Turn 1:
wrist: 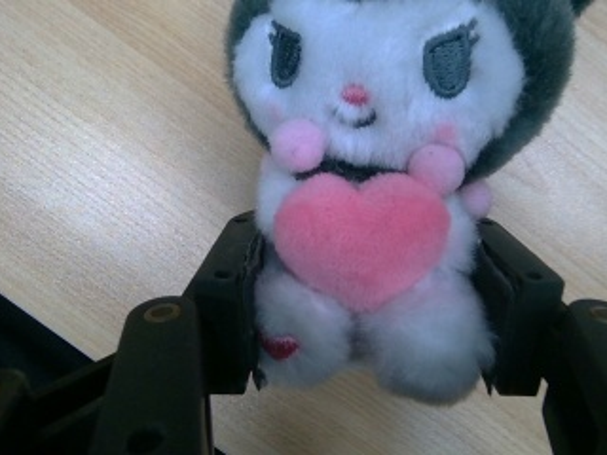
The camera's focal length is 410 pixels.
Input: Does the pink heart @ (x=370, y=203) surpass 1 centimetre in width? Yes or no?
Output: yes
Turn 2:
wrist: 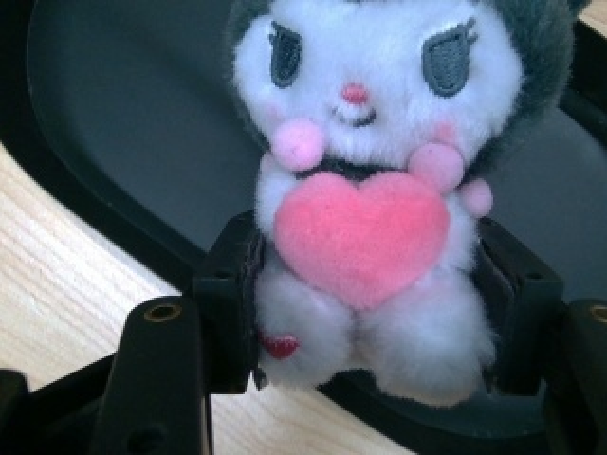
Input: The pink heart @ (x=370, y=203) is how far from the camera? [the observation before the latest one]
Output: Somewhere near 6.2 centimetres.
